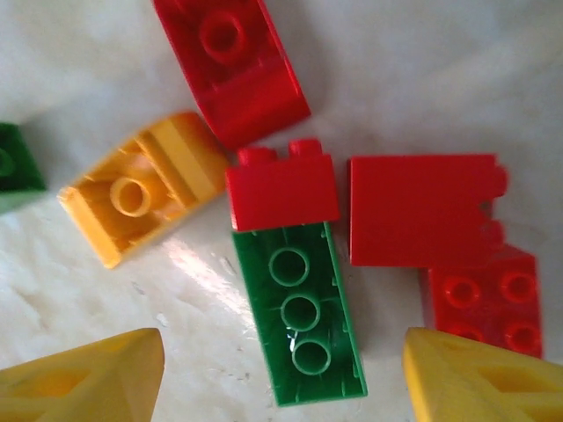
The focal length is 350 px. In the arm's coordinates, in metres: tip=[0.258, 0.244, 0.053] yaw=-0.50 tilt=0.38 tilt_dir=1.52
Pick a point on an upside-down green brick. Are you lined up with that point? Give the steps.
Upside-down green brick: pixel (302, 311)
Going straight down, the gripper lands at: (294, 312)
Offset right in the image ~ 0.002 m
Offset up in the image ~ -0.001 m
Image right, in the arm's axes = (cos(yaw), sin(yaw)) = (cos(-0.50), sin(-0.50)) = (0.878, -0.479)
Image up, in the arm's axes = (-sin(yaw), cos(yaw)) = (0.479, 0.878)
Move = offset right * image right + offset up * image up = 0.002 * (0.878, -0.479) + (-0.001) * (0.479, 0.878) = (0.001, -0.002) m
Target = tip + move = (0.258, 0.244) + (0.001, -0.002) = (0.259, 0.242) m
Distance to move = sqrt(0.001**2 + (-0.002)**2) = 0.002 m
Lined up (within 0.02 m)? 0.002 < 0.02, so yes
